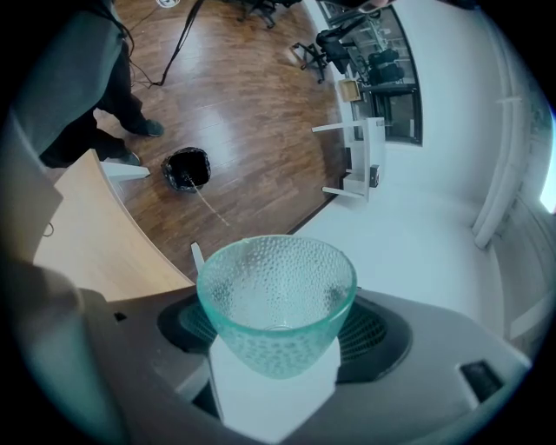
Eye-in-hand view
pixel (375, 202) z distance from camera	1.7 metres
pixel (293, 195) distance from viewpoint	1.6 metres
Euclidean distance pixel (263, 103) to pixel (225, 180)	0.9 metres
distance from camera to pixel (279, 231)	1.6 metres
pixel (225, 180) camera range	1.1 metres
pixel (240, 141) z distance from camera	1.0 metres
